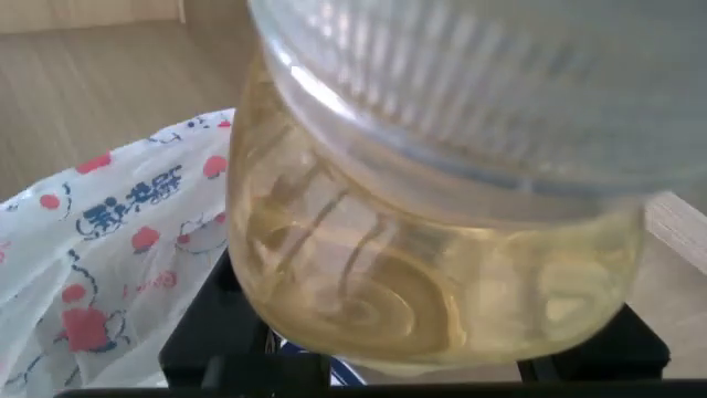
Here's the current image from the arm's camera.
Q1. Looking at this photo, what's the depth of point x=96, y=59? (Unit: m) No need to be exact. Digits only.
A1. 0.54

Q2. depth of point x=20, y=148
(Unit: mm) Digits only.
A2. 410

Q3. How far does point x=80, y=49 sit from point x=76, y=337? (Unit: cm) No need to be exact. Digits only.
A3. 46

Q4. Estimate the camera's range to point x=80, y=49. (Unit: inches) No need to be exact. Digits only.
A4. 21

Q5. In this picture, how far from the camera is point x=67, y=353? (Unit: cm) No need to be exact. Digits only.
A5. 29

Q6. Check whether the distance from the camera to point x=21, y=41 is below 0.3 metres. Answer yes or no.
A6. No

